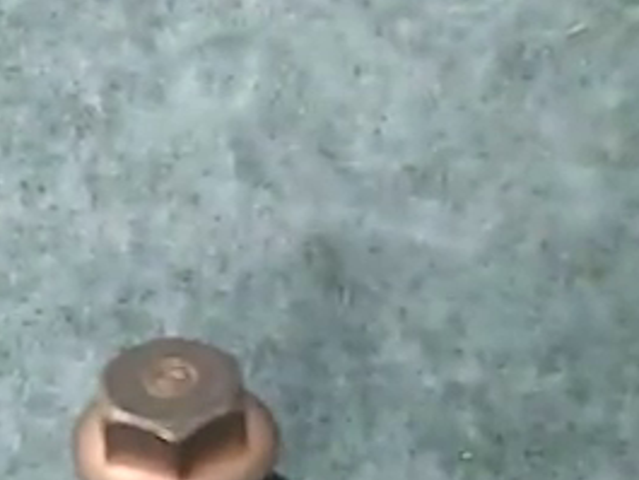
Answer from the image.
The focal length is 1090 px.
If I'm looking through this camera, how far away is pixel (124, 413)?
Roughly 10.3 cm from the viewpoint.
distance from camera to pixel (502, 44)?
About 14.6 cm from the camera.
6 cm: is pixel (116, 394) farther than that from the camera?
Yes.
